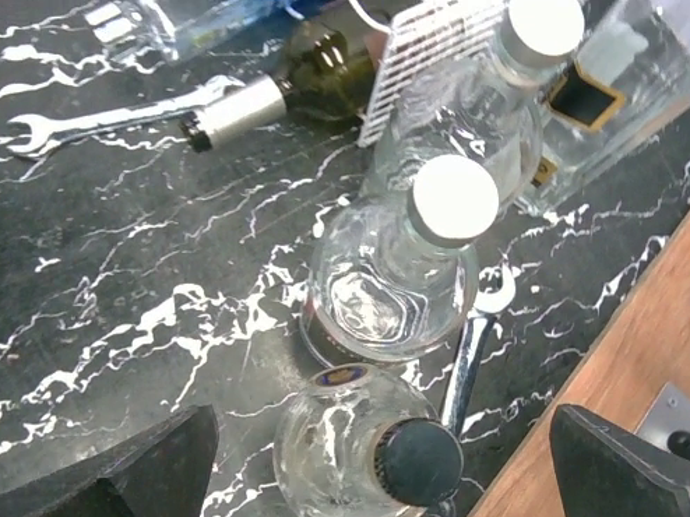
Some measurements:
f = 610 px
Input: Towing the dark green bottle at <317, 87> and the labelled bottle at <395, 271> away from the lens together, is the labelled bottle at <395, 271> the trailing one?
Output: yes
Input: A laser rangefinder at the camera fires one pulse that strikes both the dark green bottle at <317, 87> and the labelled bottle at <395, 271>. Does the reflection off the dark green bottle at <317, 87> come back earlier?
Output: no
